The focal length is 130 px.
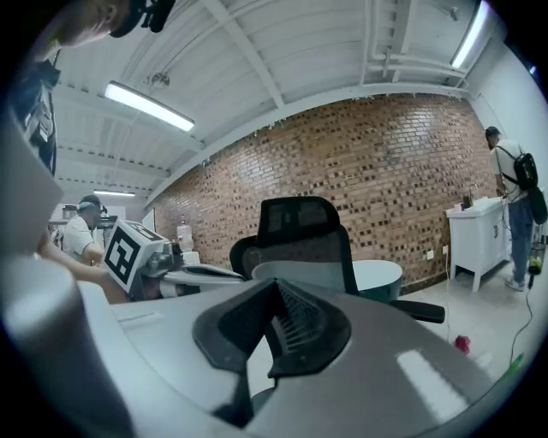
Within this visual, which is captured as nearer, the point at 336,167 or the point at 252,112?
the point at 336,167

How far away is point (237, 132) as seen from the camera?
1.764 meters

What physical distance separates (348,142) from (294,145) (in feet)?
2.061

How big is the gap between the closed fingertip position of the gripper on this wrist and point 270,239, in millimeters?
333

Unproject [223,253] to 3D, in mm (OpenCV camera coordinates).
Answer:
(-821, 571, 1848)

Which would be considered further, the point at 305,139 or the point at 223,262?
the point at 223,262

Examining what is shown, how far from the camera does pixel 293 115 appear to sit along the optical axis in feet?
4.762

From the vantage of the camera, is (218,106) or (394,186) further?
(218,106)

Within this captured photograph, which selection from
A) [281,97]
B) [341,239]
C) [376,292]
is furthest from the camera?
[281,97]

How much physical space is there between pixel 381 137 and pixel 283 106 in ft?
4.347

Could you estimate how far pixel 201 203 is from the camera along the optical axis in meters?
2.043

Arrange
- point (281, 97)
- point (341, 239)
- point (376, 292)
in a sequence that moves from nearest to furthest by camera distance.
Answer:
point (341, 239), point (376, 292), point (281, 97)

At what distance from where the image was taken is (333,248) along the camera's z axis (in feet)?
1.728

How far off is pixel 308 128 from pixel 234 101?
1.146 meters

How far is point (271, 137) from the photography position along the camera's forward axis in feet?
5.137

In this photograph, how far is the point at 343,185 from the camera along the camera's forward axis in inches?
49.22

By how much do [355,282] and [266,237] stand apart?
453 millimetres

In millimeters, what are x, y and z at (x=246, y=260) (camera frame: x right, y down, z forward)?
(-102, 147, 411)

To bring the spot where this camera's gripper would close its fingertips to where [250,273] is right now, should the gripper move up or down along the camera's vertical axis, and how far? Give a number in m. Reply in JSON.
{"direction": "down", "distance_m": 0.135}

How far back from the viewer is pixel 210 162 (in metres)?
1.985

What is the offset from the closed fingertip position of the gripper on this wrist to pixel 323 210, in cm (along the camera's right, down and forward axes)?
(19.5, -7.5, 40.2)

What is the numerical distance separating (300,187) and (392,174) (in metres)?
1.025

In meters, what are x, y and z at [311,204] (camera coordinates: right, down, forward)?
(0.140, -0.046, 0.514)

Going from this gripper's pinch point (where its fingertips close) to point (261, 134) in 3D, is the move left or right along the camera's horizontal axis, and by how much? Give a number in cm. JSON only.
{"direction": "left", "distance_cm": 20.6}

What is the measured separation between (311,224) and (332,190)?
3.157ft

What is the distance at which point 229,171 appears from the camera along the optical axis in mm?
1808

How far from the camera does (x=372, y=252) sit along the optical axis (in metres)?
1.127
